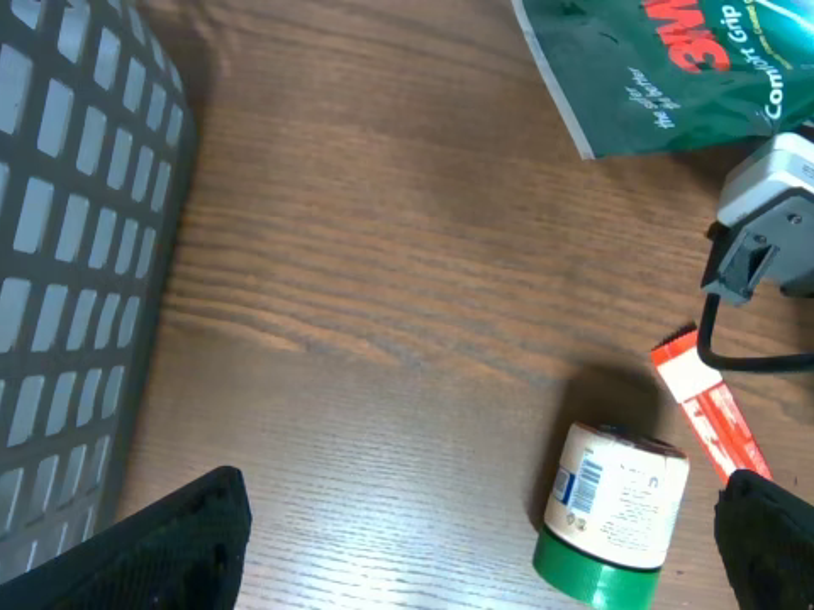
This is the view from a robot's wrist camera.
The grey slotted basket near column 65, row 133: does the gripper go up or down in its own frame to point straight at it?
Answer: You'd move up.
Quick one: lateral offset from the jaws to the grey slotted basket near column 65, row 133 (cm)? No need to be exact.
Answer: Approximately 15 cm left.
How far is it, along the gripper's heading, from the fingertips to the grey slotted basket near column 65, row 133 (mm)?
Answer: 139 mm from the fingertips.
